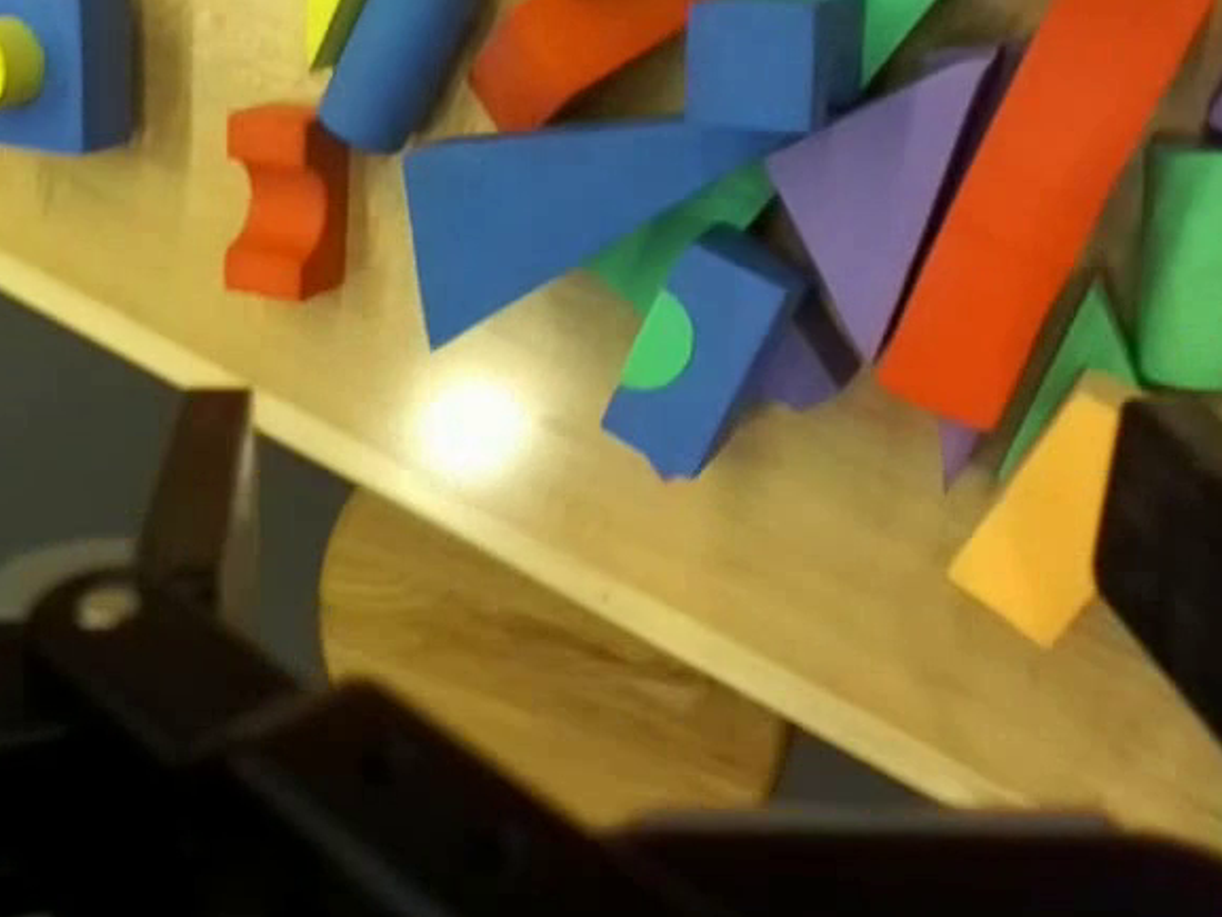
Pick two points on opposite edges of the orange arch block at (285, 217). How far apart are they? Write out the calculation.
Actual size ≈ 8.0 cm
Edge pixels: (284, 299), (288, 104)
Apparent size = √((288 - 284)² + (299 - 104)²) = 195 px
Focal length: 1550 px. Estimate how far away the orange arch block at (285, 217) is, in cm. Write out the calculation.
Depth = focal length · actual size / apparent size = 1550 · 8.0 / 195 = 63.6 cm
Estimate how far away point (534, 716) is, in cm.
105.0
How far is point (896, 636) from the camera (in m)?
0.583
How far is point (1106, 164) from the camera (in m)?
0.445
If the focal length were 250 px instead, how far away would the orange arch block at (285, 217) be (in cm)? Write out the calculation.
Depth = focal length · actual size / apparent size = 250 · 8.0 / 195 = 10.3 cm
